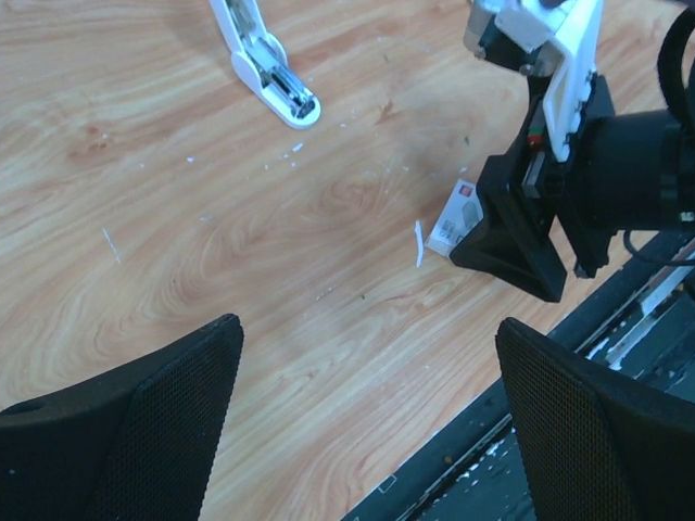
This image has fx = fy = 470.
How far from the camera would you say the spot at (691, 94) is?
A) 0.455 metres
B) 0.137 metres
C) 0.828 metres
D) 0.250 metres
B)
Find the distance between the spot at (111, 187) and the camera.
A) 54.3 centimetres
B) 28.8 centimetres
B)
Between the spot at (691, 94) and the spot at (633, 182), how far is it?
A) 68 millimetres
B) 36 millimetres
A)
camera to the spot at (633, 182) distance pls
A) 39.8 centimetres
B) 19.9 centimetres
B)
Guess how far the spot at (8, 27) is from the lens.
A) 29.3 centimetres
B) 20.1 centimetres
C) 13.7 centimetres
A)
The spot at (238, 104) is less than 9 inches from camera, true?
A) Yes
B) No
B)
